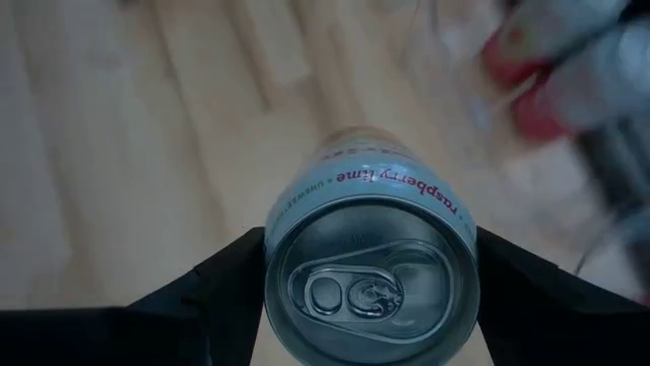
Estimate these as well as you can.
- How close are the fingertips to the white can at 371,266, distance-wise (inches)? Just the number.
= 1.2
